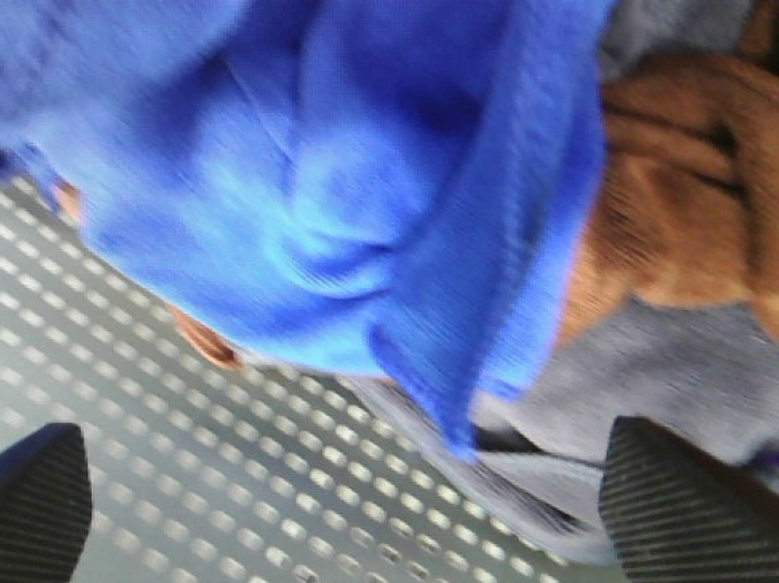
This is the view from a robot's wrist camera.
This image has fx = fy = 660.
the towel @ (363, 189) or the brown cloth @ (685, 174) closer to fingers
the towel

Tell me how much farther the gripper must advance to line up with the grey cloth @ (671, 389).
56 millimeters

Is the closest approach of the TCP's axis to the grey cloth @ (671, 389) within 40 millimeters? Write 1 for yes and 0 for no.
0

